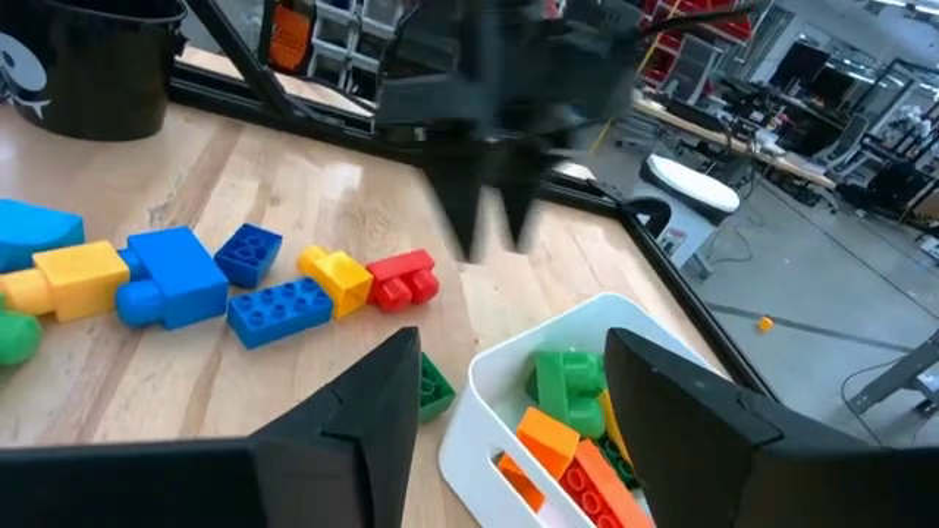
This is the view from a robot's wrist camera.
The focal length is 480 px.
Prompt: Sweeping a sheet leftward across the whole view, which ends up covered first: the green brick @ (437, 395) or the blue brick @ (275, 313)?
Response: the green brick

Prompt: If a detector's box slid from the blue brick @ (275, 313) onto the green brick @ (437, 395) by mistake, did it slide left or right?
Response: right

Prompt: Reading the picture downward from its upper edge, which comes last, the green brick @ (437, 395) or the blue brick @ (275, 313)?
Response: the green brick

Prompt: With y measured upward from the image's bottom edge, is the y of the green brick @ (437, 395) greater than the y of the blue brick @ (275, 313)?
Response: no

